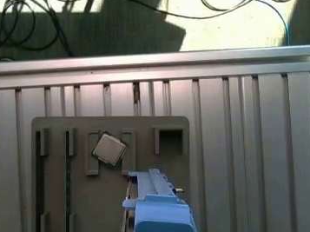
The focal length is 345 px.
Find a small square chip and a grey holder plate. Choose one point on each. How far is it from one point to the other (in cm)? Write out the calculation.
Small square chip: at (109, 148), depth ~ 43.9 cm
Grey holder plate: at (108, 174), depth ~ 44.7 cm
Gap across the image ~ 3.4 cm
Depth gap = 44.7 - 43.9 = 0.8 cm
Distance = sqrt(gap across the image**2 + depth gap**2) = sqrt(3.4**2 + 0.8**2) = 3.5 cm
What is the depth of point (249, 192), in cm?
45.6
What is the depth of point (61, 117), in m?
0.451
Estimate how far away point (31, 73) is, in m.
0.466
